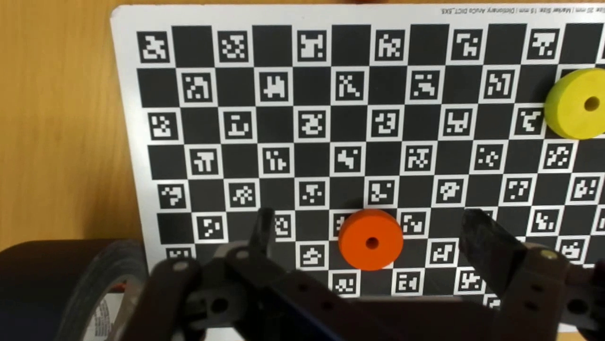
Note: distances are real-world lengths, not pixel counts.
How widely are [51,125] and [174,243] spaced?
3.64 inches

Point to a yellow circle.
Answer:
(579,104)

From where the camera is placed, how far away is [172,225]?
0.200m

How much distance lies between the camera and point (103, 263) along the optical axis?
161 millimetres

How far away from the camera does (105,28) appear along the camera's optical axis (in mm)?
175

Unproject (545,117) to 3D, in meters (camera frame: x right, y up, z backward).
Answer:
(0.130, 0.030, -0.187)

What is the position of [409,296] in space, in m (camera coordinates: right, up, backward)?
(0.066, -0.077, -0.218)

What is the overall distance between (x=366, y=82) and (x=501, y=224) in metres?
0.118

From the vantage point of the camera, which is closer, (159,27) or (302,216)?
(159,27)

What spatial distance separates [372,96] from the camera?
0.183 m

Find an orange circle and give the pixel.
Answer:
(370, 240)

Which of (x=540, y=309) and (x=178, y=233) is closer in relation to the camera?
(x=540, y=309)

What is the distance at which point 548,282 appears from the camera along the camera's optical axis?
0.307 feet

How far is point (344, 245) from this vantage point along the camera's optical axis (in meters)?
0.196

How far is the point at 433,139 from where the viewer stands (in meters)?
0.191

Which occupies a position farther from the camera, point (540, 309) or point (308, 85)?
point (308, 85)

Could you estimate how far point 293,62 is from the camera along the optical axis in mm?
177

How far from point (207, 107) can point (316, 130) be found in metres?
0.059

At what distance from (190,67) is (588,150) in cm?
22.1
